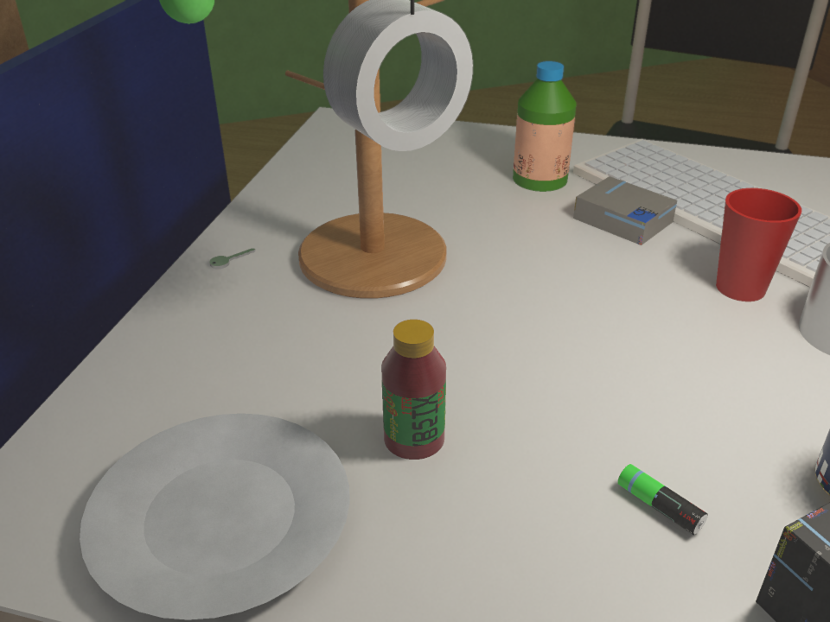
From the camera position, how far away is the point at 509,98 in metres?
3.523

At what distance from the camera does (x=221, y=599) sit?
0.533 meters

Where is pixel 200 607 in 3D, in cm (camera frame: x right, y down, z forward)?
(-13.7, 18.9, 52.8)

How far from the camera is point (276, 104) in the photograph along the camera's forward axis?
334.2 centimetres

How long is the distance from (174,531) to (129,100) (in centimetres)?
67.1

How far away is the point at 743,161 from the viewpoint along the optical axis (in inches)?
42.51

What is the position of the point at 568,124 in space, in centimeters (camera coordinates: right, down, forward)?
(18.0, -21.9, 97.4)

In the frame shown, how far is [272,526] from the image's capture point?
0.593 m

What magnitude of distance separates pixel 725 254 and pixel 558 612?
0.424 m

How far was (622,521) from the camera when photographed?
600mm

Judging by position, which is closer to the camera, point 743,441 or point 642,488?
point 642,488

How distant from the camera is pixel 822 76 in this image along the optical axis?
362.8 cm

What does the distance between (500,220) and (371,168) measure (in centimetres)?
20.3

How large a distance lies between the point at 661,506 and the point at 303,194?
592mm

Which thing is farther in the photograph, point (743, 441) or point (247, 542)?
point (743, 441)

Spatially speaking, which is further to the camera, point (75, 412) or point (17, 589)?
point (75, 412)

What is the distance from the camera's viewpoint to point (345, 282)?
32.63 inches
